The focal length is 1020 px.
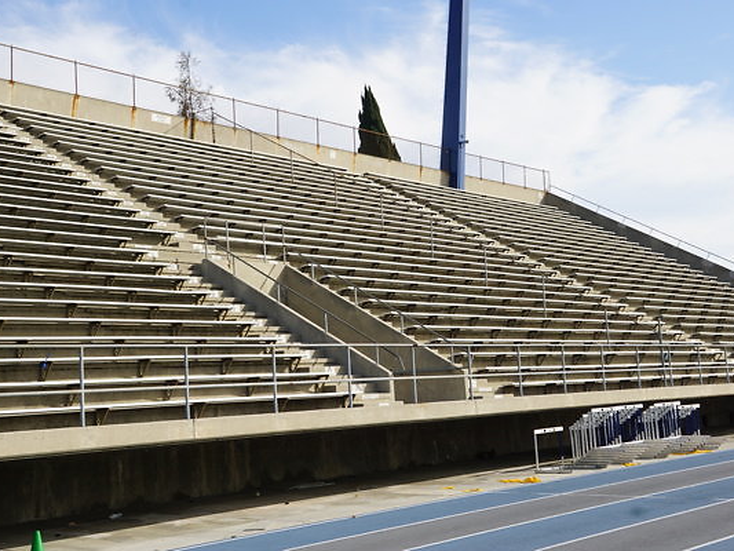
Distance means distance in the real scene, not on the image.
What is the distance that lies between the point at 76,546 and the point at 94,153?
1193 centimetres

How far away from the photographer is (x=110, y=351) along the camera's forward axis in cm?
1196

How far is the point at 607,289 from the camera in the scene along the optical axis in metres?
25.3

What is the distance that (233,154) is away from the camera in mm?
25030

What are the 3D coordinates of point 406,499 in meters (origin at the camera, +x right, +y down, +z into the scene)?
(0.49, 2.75, 12.49)

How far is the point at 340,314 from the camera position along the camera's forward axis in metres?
16.1

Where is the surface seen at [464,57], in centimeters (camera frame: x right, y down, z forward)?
(312, -697, 3255)

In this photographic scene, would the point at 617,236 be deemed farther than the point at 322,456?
Yes

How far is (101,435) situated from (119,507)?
2276 mm

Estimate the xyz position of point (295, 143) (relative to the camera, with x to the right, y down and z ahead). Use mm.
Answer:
(-1956, -3592, 27770)

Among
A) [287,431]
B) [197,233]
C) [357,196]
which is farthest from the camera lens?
[357,196]

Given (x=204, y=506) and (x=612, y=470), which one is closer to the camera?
(x=204, y=506)

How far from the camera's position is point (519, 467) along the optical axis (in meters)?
16.0

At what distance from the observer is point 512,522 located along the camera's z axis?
398 inches

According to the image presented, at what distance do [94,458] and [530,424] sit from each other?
30.2 feet

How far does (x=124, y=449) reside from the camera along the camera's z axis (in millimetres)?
10665

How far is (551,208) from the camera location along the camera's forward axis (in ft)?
114

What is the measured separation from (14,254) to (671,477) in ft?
29.8

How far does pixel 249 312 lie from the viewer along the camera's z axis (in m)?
15.2

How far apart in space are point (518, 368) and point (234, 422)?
5.80m

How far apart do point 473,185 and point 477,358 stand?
678 inches

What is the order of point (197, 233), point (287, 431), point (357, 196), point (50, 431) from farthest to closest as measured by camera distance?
1. point (357, 196)
2. point (197, 233)
3. point (287, 431)
4. point (50, 431)
